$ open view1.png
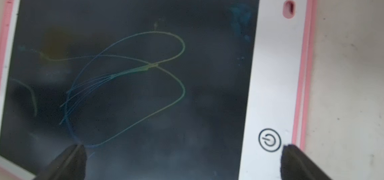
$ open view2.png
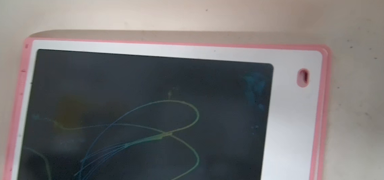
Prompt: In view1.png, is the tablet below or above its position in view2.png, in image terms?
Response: above

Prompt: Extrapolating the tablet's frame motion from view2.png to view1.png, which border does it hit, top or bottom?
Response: top

